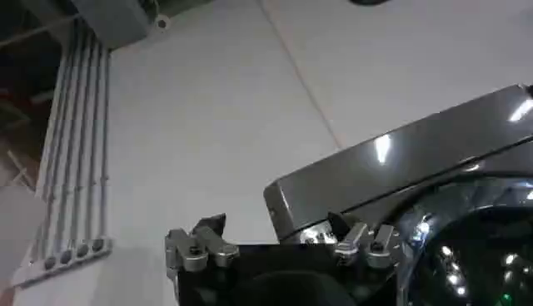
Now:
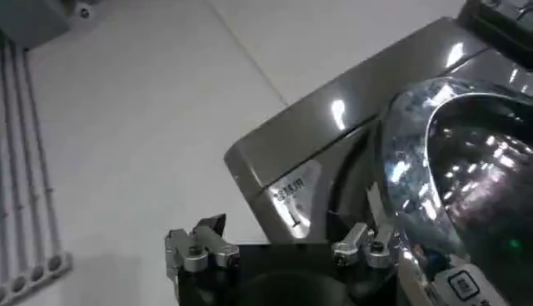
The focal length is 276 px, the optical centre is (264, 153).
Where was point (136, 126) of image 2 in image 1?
[187, 134]
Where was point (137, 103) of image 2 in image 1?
[193, 113]
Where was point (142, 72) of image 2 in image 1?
[202, 85]
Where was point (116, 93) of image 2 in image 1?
[176, 100]
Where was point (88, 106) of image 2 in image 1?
[150, 108]
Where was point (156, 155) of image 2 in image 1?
[200, 164]
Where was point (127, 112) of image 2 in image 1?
[182, 120]
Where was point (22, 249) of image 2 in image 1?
[74, 226]
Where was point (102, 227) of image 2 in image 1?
[141, 222]
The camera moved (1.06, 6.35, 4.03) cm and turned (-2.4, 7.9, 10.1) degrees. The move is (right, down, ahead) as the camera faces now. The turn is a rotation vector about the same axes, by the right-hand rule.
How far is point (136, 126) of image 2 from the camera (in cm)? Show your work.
Same point in image 1: (187, 134)
Lens distortion: small
Without the rotation = (187, 134) rotated by (2.4, -7.9, -10.1) degrees = (141, 139)
Disparity in y = 139 - 126 = 13 px
Pixels from centre = 139 - 153 = -14 px
Depth = (focal length * move down - pixels from centre * move ahead) / disparity = (276 * 6.35 - (-14) * 4.03) / 13 = (1752.6 - (-56.42)) / 13 = 1809.02 / 13 = 139.2 cm
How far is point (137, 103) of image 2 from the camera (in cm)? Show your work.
Same point in image 1: (193, 113)
Lens distortion: small
Without the rotation = (193, 113) rotated by (2.4, -7.9, -10.1) degrees = (143, 116)
Disparity in y = 116 - 103 = 13 px
Pixels from centre = 116 - 153 = -37 px
Depth = (focal length * move down - pixels from centre * move ahead) / disparity = (276 * 6.35 - (-37) * 4.03) / 13 = (1752.6 - (-149.11)) / 13 = 1901.71 / 13 = 146.3 cm
